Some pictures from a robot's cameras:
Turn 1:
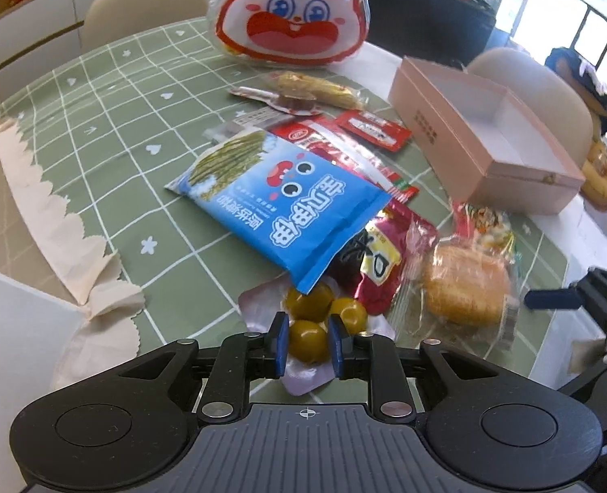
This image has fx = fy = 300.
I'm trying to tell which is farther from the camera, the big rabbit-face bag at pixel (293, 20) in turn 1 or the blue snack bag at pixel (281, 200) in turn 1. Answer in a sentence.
The big rabbit-face bag is more distant.
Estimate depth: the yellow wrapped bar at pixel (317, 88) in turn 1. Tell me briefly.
Close to 30.5 centimetres.
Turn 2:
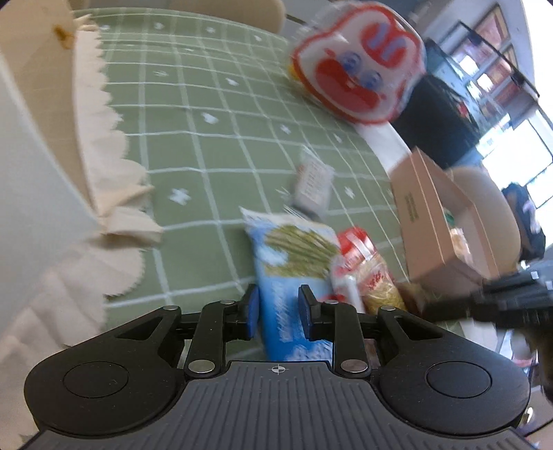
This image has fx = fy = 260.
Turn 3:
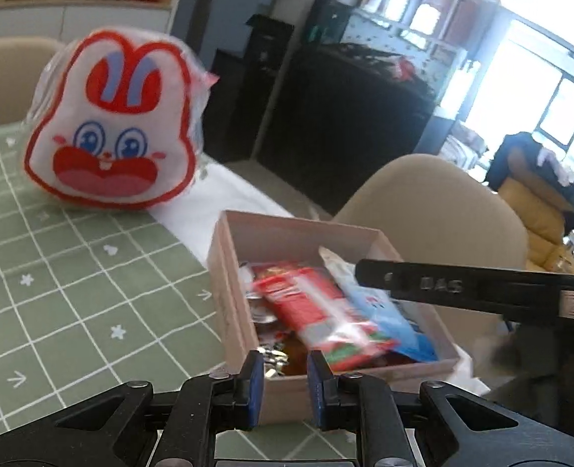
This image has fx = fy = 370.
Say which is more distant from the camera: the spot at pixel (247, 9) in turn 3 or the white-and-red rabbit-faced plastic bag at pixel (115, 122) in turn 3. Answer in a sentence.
The spot at pixel (247, 9) in turn 3 is further away.
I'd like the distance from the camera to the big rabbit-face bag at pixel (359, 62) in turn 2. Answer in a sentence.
I'd say 31.7 centimetres.
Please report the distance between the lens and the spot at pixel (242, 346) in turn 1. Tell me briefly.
9.2 centimetres, roughly.
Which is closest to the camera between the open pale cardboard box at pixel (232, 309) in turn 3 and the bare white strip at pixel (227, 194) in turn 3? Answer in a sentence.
The open pale cardboard box is closer.
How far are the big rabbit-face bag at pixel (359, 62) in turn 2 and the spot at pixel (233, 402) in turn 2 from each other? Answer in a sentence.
It's about 41.7 centimetres.
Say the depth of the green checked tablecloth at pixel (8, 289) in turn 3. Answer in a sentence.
I'd estimate 27.2 centimetres.
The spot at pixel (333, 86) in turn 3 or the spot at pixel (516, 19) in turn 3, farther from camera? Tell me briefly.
The spot at pixel (516, 19) in turn 3, by depth.
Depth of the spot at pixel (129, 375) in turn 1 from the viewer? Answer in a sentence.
I'd say 6.9 centimetres.
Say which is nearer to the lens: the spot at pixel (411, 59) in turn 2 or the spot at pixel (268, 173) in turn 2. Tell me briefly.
The spot at pixel (268, 173) in turn 2, I think.
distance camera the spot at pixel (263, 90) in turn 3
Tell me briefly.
Around 228.0 centimetres.
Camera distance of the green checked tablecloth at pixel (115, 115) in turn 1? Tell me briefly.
Somewhere near 27.4 centimetres.
